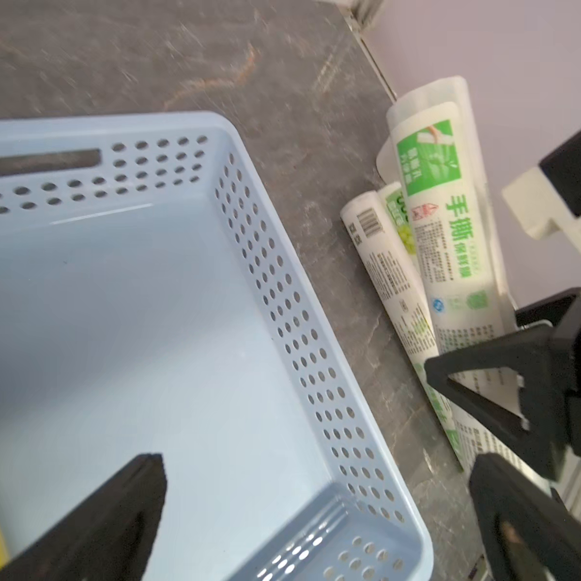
Prompt: how far left-right is the basket at [125, 327] relative to the hand
A rough figure will do.
Response: The TCP must translate sideways to align with the basket at [125, 327], by 14 centimeters left.

Prompt: How far must you still advance to be level with the basket at [125, 327]? A rough figure will do.
Response: Along the gripper's pointing direction, the basket at [125, 327] lies ahead of the fingertips by 15 centimeters.

